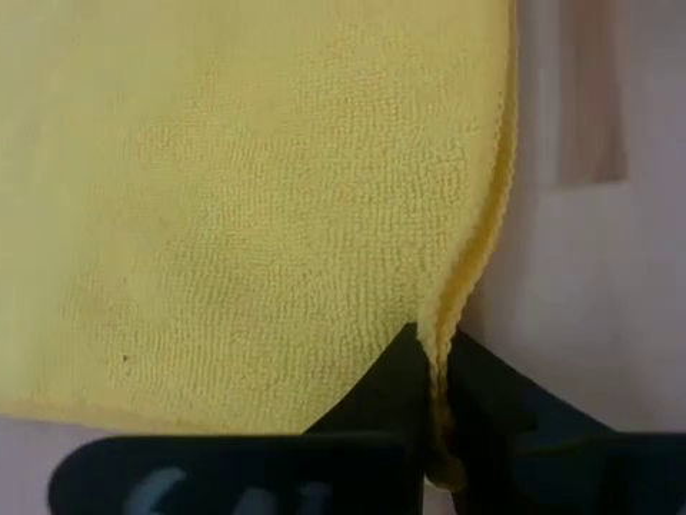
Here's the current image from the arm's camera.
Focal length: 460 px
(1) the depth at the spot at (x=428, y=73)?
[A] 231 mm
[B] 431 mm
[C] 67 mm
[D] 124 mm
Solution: [D]
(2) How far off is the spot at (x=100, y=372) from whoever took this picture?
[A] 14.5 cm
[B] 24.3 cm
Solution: [A]
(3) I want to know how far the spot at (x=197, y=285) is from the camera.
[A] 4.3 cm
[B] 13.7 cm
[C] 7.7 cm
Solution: [B]
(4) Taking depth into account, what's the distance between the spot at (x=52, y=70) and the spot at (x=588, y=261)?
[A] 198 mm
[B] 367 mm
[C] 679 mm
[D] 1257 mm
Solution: [A]
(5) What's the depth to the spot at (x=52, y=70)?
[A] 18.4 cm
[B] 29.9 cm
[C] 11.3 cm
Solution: [A]
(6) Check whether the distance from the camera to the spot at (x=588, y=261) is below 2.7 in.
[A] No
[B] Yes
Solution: [A]
